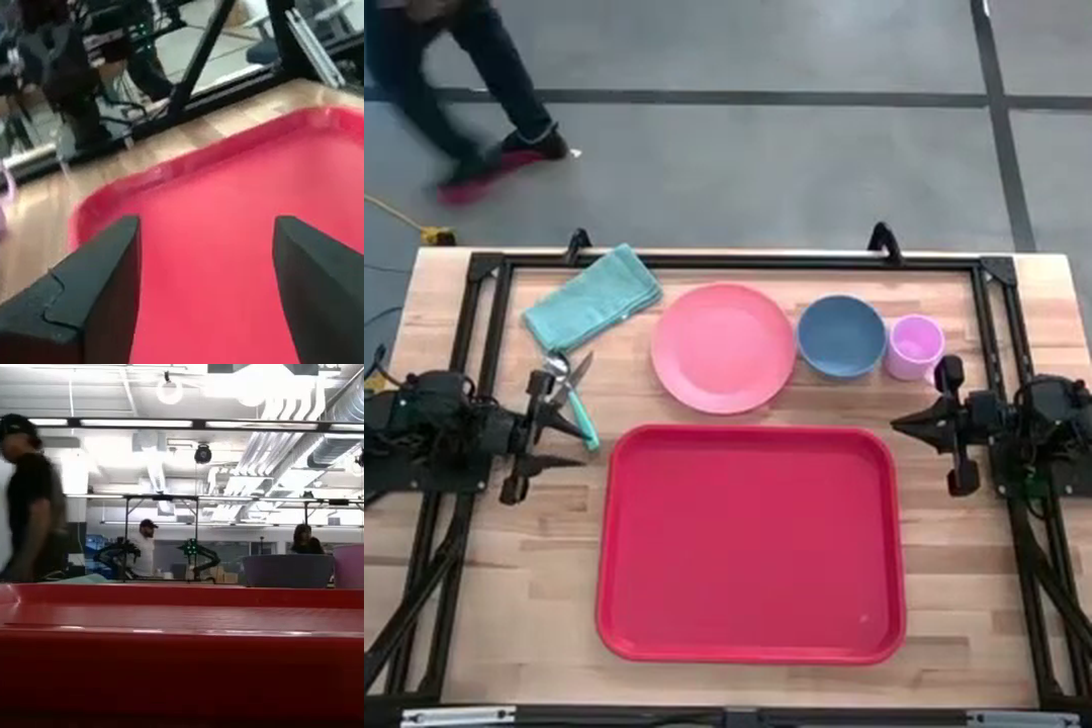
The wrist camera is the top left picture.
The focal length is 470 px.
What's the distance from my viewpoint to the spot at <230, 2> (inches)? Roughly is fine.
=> Somewhere near 28 in.
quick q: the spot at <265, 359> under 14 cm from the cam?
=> Nope.
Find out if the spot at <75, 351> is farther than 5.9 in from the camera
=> Nope.
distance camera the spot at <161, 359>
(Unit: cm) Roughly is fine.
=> Depth: 33 cm.
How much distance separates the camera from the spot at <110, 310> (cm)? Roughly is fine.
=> 8 cm or so.
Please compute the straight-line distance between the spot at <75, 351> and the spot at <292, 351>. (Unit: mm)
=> Roughly 269 mm in a straight line.
